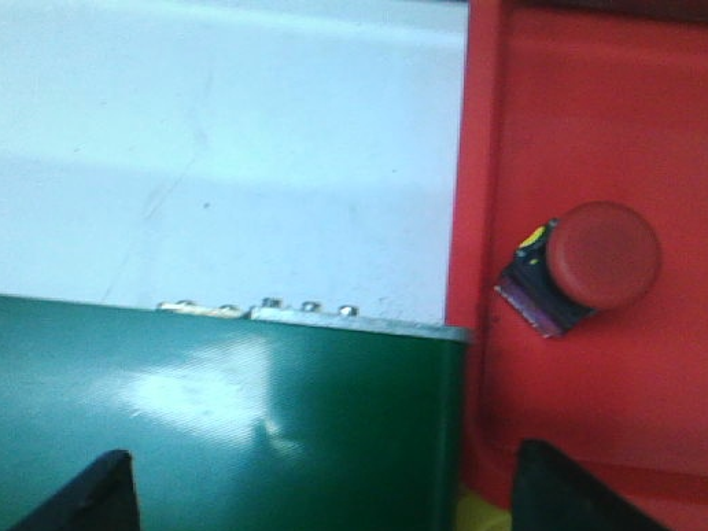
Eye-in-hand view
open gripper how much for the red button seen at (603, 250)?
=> 3.7 centimeters or so.
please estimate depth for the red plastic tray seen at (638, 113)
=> Approximately 31.6 centimeters.
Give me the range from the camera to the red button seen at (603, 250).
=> Estimated at 23.1 centimeters.
